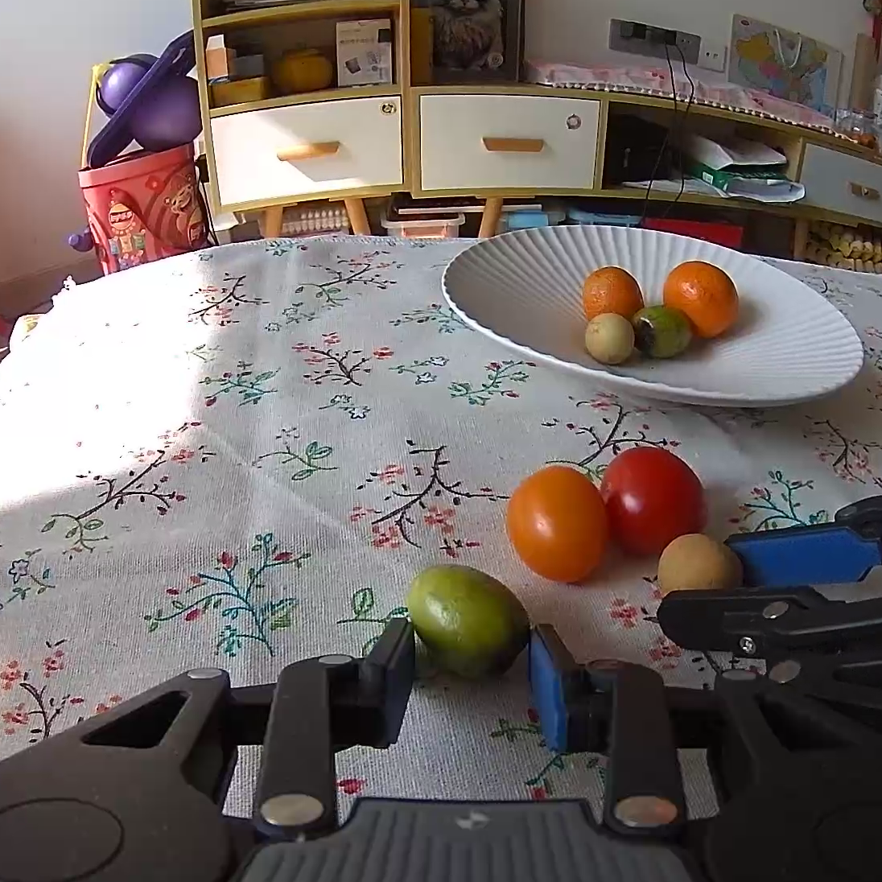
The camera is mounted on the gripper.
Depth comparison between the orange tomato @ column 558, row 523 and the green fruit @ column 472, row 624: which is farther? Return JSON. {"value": "orange tomato"}
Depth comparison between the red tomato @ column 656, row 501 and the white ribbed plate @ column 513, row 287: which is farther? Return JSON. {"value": "white ribbed plate"}
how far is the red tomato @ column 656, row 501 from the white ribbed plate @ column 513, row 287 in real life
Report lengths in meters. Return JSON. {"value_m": 0.170}
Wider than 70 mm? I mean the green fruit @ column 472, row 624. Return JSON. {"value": false}
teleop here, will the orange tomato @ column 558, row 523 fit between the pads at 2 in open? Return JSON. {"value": true}
